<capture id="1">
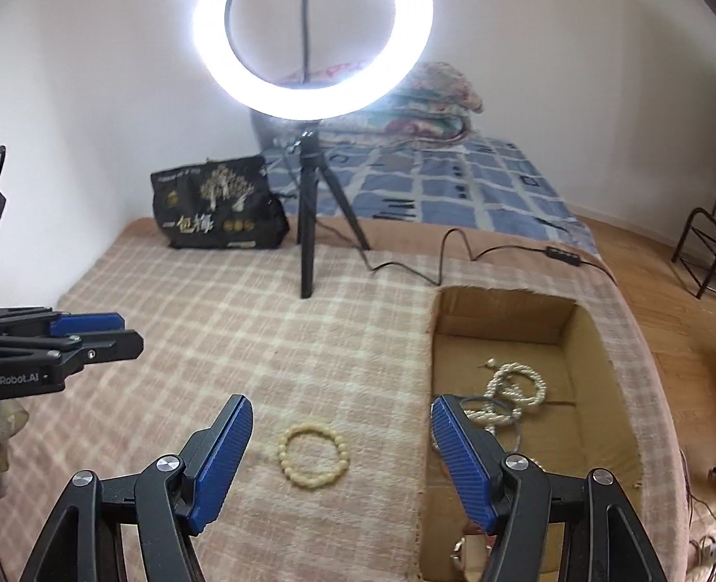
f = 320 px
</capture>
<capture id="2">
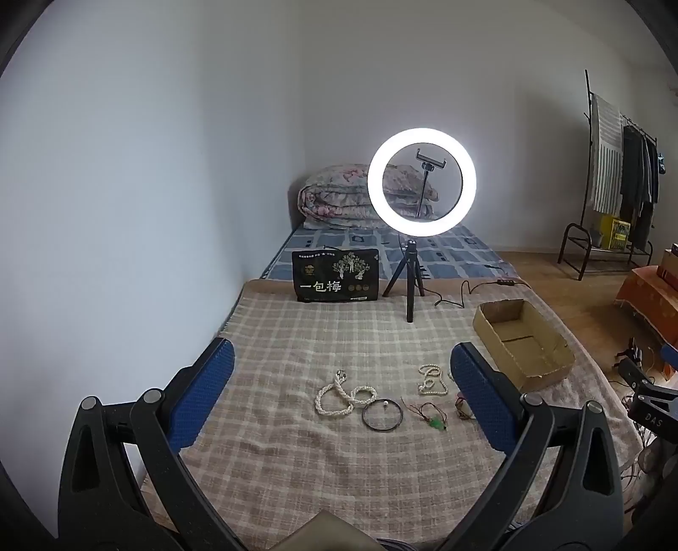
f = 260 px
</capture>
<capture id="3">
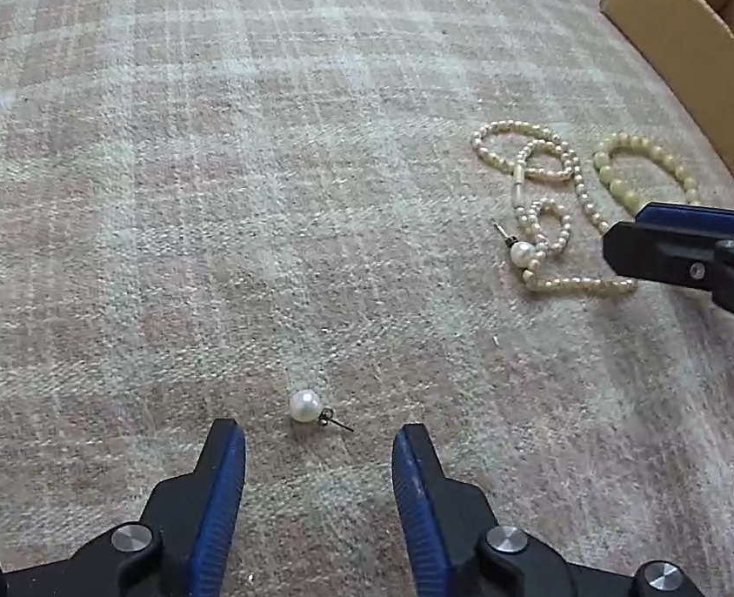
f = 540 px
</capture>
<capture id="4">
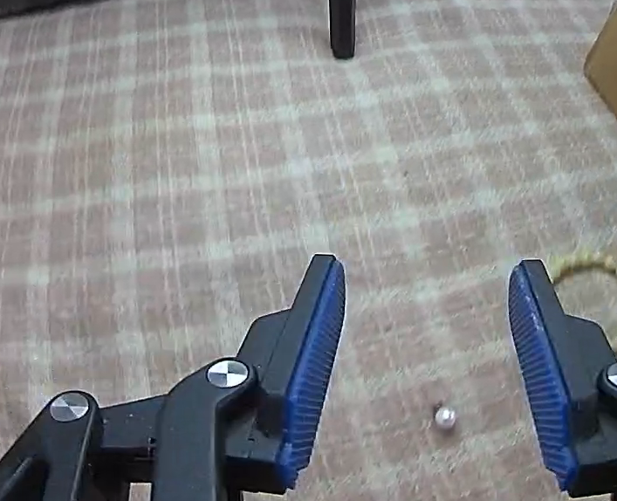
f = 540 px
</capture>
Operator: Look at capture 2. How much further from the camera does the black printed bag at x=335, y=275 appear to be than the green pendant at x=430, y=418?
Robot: The black printed bag at x=335, y=275 sits 326 mm further back.
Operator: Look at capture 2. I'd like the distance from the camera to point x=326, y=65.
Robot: 1384 mm, roughly.
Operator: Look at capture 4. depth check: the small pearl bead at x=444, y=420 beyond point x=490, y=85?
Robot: no
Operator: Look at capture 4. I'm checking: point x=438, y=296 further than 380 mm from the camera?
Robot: no
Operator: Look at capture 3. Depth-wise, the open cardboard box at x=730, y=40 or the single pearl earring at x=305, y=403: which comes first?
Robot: The single pearl earring is closer to the camera.
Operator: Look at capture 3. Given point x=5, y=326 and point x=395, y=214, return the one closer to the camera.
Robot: Point x=5, y=326 is closer to the camera.
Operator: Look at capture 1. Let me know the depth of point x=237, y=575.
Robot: Approximately 149 mm.
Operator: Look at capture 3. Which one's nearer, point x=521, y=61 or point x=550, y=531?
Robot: Point x=550, y=531 is closer.
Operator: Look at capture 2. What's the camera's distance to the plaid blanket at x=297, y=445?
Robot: Estimated at 342 mm.
